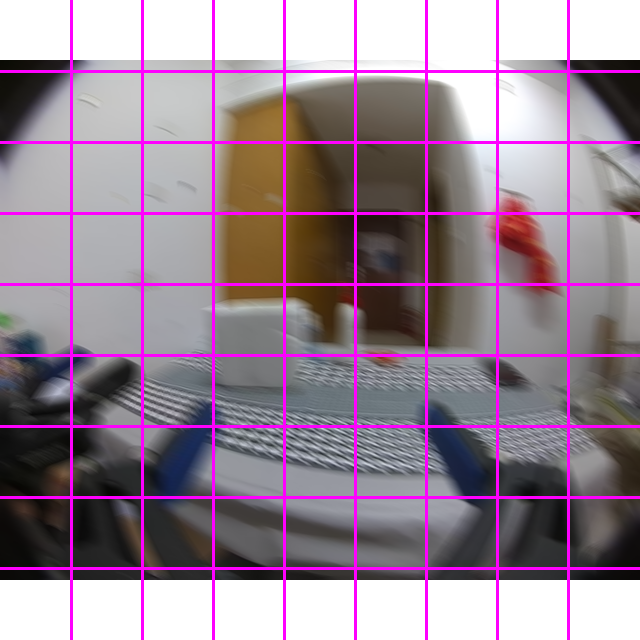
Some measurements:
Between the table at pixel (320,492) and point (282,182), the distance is 1.81 m.
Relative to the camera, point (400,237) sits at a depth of 3.67 m.
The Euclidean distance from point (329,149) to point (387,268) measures 2.12 m.
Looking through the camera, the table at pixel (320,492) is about 0.23 m away.
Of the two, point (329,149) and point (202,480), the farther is point (329,149).
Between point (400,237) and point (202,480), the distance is 4.12 m.
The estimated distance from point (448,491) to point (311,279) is 2.10 m.
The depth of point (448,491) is 0.20 m.
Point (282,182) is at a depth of 1.51 m.
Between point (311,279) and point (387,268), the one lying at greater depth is point (387,268).
